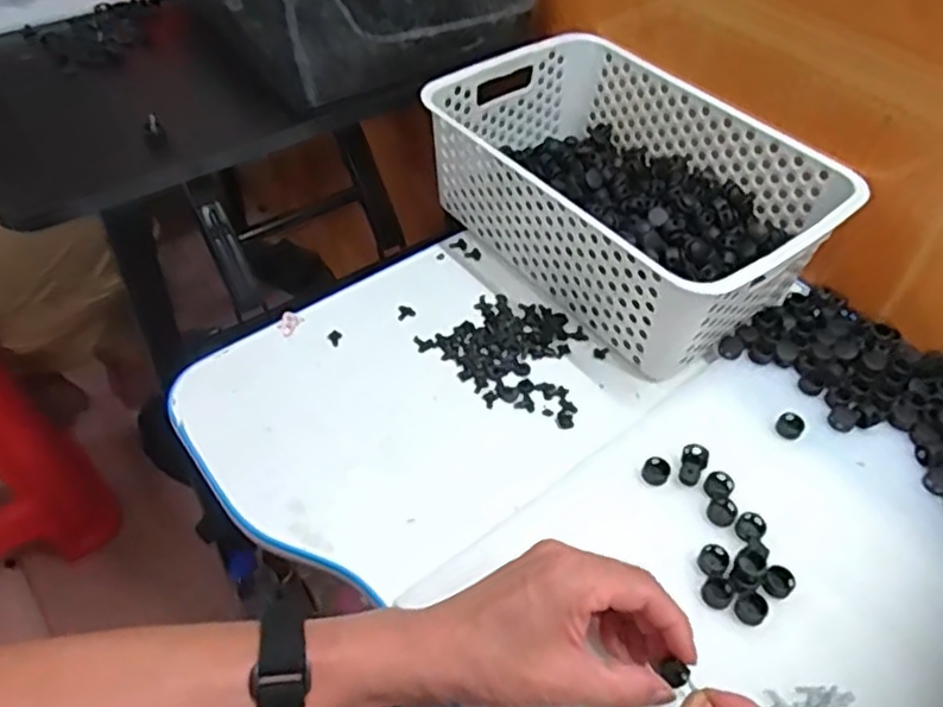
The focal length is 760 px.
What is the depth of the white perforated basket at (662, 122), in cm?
63.5
